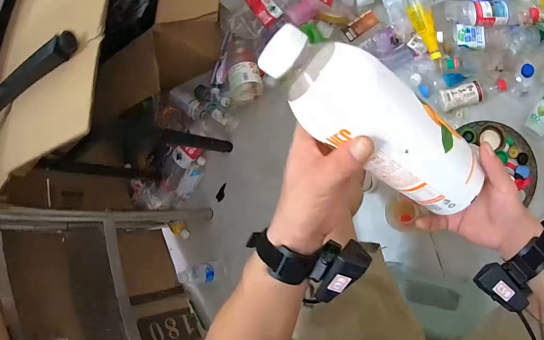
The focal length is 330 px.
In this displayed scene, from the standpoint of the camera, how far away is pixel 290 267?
0.291m

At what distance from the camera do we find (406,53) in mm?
799

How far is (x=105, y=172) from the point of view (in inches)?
47.11

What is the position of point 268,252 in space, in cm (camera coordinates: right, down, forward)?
(-0.6, 7.5, 29.8)

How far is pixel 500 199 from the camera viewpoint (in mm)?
275

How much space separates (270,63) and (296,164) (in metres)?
0.089

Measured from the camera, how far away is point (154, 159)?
1.154 m

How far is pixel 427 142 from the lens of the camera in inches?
9.70

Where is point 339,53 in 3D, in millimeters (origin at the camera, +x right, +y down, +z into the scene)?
(47, -85, 226)

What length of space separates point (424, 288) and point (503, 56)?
2.166 feet

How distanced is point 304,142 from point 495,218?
0.220m

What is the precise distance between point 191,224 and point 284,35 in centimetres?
101.0

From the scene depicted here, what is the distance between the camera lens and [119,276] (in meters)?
0.721

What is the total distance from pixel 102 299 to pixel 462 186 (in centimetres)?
82.0

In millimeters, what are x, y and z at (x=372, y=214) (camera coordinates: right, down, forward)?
(278, 128, 899)

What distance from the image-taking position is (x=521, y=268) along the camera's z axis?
27.7 cm

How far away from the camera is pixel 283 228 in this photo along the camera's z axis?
0.287 m
